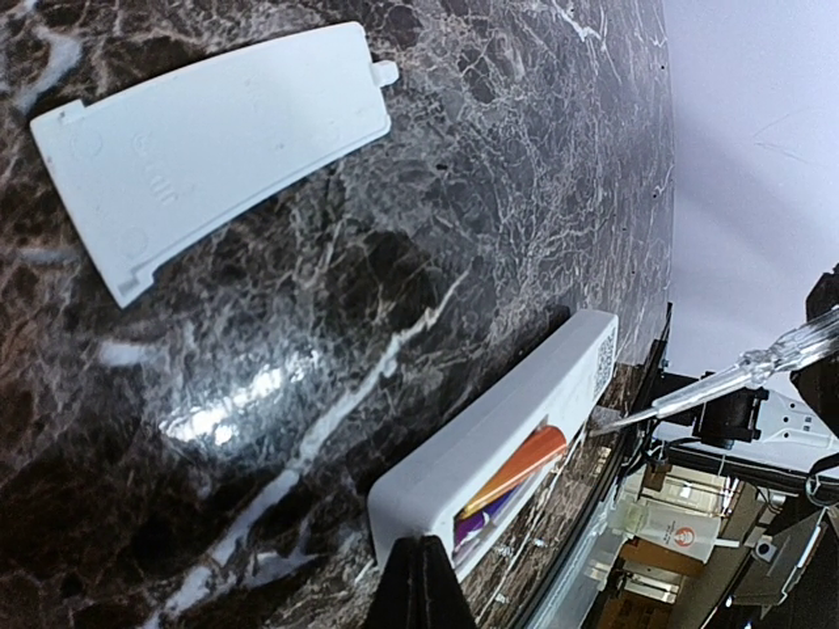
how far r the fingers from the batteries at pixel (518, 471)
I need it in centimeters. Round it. approx 4 cm
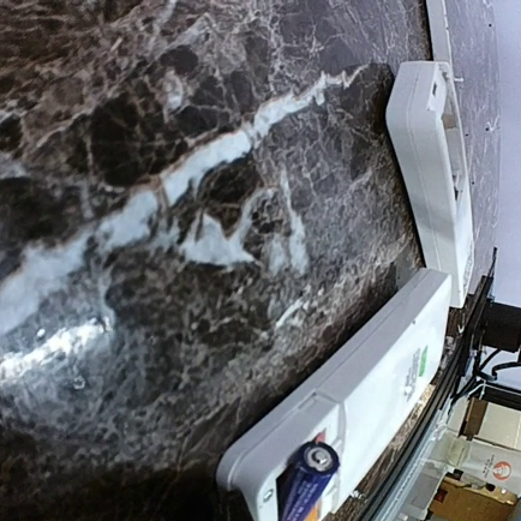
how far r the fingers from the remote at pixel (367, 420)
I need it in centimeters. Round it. approx 6 cm
